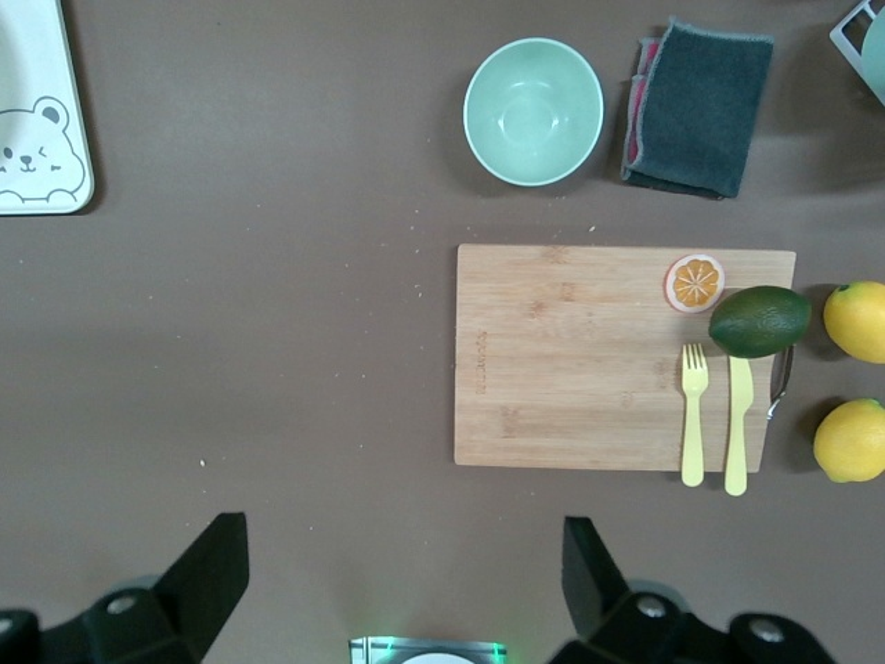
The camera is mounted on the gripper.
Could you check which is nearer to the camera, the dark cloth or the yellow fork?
the dark cloth

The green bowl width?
~120 mm

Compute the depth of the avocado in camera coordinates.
~472 mm

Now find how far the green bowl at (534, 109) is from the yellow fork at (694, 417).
~349 mm

